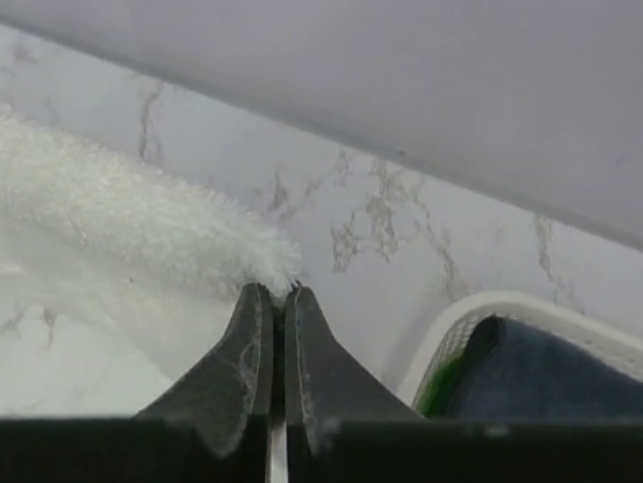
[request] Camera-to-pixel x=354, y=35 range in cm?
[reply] 55.6 cm
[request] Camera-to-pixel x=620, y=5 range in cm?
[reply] 44.6 cm
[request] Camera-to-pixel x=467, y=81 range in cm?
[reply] 55.6 cm
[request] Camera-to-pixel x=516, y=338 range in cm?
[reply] 51.0 cm
